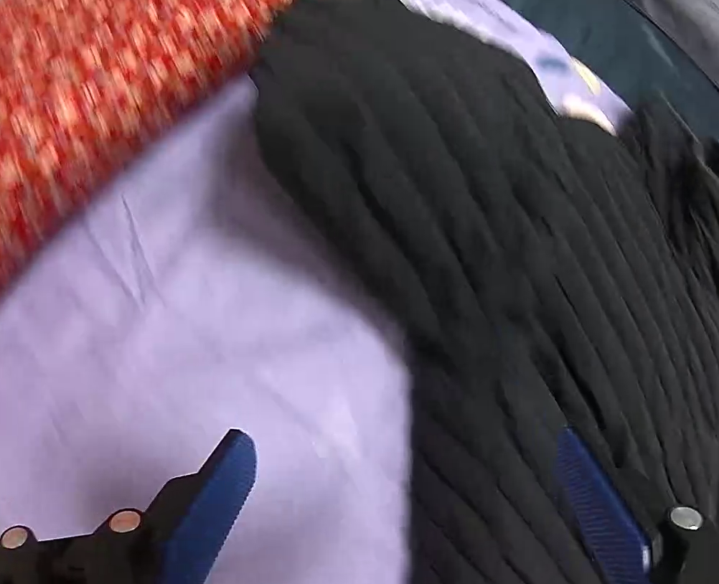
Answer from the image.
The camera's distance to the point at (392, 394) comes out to 0.283 meters.
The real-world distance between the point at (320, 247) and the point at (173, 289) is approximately 0.105 meters.
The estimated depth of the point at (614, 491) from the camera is 0.078 meters.
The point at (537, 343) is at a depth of 0.273 meters.
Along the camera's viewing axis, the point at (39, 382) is 0.243 meters out.
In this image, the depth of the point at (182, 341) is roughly 0.269 meters.
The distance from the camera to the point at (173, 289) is 0.277 meters.
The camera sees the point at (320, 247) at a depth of 0.301 meters.
